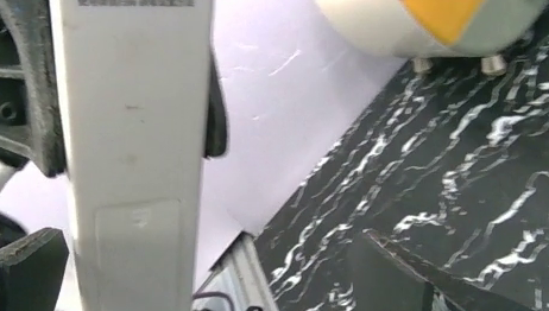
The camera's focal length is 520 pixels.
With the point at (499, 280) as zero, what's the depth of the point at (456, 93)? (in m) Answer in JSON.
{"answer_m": 0.200}

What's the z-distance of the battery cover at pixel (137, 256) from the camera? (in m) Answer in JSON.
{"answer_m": 0.142}

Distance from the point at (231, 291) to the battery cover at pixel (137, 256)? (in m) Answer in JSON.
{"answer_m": 0.716}

